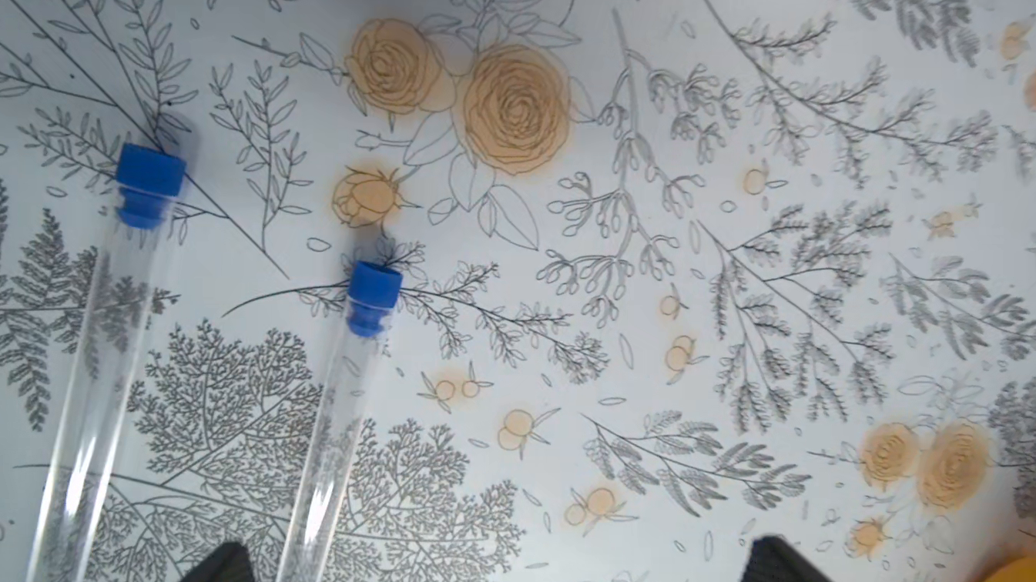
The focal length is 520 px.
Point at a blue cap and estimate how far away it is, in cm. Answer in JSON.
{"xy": [149, 172], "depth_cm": 13.9}
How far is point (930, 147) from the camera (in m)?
0.215
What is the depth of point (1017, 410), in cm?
24.8
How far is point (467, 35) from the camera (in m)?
0.166
